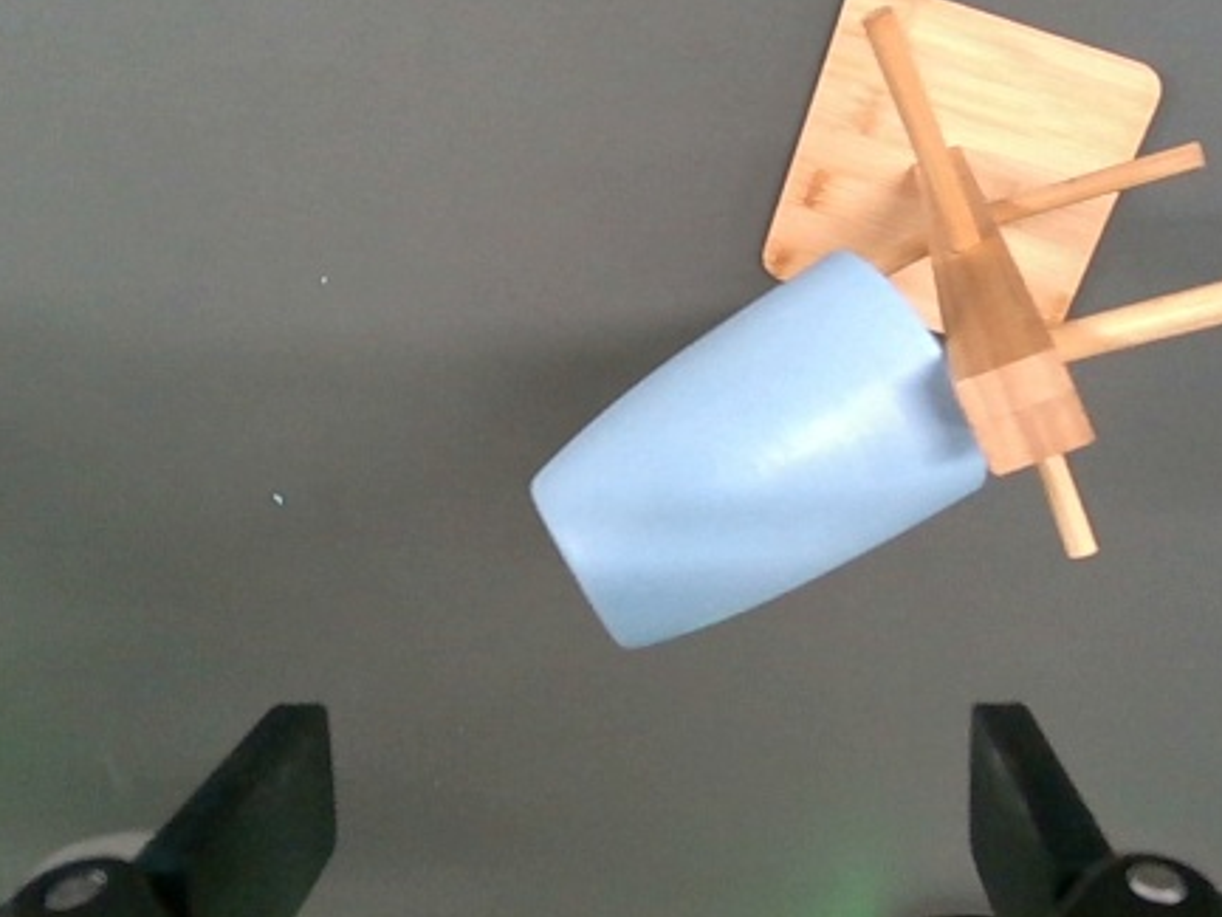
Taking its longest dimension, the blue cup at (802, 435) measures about 10.5cm.
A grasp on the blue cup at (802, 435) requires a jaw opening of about 6.8cm.
